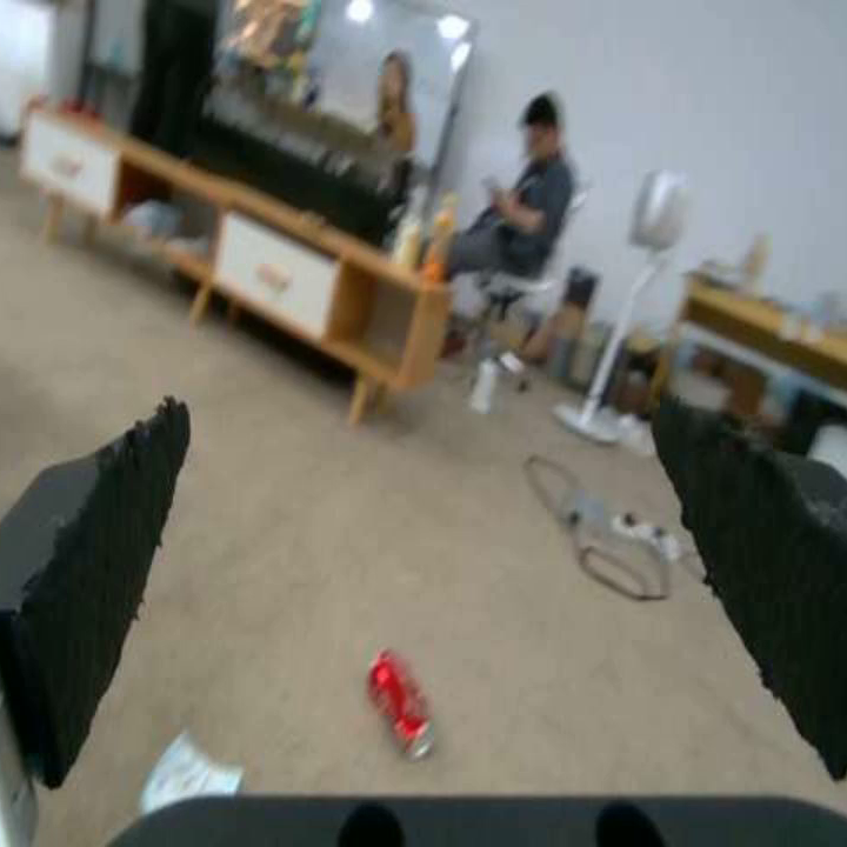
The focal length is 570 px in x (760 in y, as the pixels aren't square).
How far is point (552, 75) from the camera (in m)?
4.23
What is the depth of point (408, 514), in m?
1.46
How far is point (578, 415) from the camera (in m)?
2.97
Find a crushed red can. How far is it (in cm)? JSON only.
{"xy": [398, 702], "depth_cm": 83.3}
